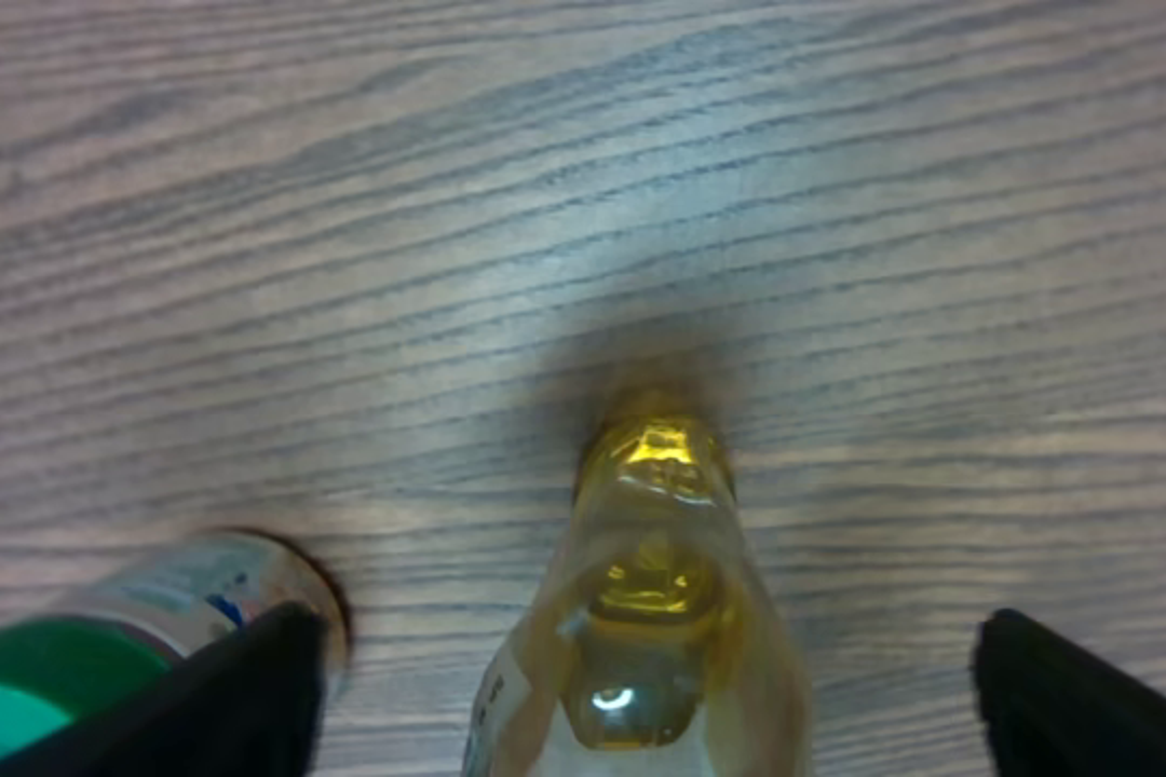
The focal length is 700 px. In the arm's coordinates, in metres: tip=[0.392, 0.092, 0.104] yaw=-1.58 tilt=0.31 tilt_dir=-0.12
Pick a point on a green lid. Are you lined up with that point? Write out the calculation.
Green lid: pixel (65, 665)
Going straight down, the gripper lands at: (656, 461)
Offset right in the picture ≈ -0.113 m
Offset up in the picture ≈ -0.023 m
Picture right, in the arm's axes = (cos(yaw), sin(yaw)) = (cos(-1.58), sin(-1.58)) = (-0.009, -1.000)
Picture up, in the arm's axes = (-sin(yaw), cos(yaw)) = (1.000, -0.009)
Move = offset right × picture right + offset up × picture up = -0.113 × (-0.009, -1.000) + (-0.023) × (1.000, -0.009) = (-0.022, 0.113) m
New position = tip + move = (0.392, 0.092) + (-0.022, 0.113) = (0.370, 0.205) m
Distance to move = √((-0.022)² + 0.113²) = 0.115 m
Lined up (within 0.02 m)? 0.115 ≥ 0.02, so no
